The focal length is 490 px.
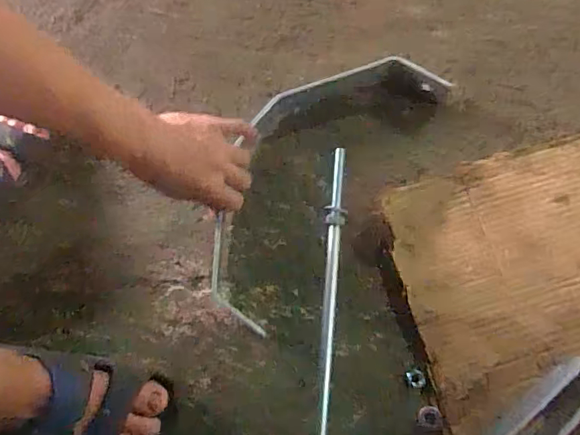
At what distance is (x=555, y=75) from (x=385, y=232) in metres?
0.326

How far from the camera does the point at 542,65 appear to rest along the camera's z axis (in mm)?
669

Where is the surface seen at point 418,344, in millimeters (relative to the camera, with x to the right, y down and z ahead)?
(147, 146, 567)

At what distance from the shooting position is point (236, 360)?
0.576 m

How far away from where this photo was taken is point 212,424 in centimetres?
55.7

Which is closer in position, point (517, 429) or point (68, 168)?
point (517, 429)

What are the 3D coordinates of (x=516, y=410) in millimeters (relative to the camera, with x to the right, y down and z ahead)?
(242, 206, 527)

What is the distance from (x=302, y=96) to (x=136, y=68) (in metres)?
0.232

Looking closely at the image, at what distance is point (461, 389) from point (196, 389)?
0.988 ft

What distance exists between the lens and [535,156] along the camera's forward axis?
2.057ft

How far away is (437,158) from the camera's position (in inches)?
24.40

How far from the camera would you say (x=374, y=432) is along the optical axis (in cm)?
55.6

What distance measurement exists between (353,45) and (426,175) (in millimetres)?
211

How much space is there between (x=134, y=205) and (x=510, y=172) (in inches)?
18.63

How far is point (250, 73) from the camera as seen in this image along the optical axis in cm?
66.5

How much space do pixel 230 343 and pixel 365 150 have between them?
0.292m

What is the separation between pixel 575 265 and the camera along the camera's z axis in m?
0.590

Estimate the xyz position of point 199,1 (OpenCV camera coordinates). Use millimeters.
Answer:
(-128, -305, 698)

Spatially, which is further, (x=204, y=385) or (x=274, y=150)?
(x=274, y=150)

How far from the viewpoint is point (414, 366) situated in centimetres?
56.2

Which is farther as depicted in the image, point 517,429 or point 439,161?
point 439,161
